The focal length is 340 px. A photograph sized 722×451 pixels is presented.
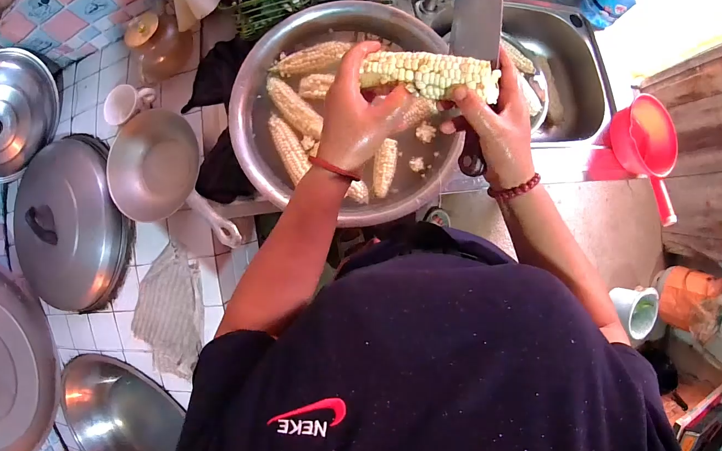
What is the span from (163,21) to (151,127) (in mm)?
222

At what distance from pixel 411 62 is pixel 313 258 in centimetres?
22.1

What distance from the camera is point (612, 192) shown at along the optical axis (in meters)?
1.39

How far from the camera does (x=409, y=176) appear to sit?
0.54 metres

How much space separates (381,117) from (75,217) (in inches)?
25.55

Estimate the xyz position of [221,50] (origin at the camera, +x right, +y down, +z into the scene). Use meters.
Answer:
(-0.281, -0.368, 0.592)

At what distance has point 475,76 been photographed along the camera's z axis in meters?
0.28

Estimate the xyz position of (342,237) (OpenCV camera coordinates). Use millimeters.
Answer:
(-74, 46, 1343)

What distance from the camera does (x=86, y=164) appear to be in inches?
21.57

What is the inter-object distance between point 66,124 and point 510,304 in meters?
0.97

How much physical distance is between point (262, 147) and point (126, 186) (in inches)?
11.65

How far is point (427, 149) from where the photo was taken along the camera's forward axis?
54.1 centimetres

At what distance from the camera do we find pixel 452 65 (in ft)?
0.94

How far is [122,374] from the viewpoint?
715 mm

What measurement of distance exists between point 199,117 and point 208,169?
11.6 centimetres

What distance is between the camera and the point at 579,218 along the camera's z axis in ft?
4.54

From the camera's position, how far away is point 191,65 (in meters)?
0.61

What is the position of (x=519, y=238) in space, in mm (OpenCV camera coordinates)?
(173, 13, 342)
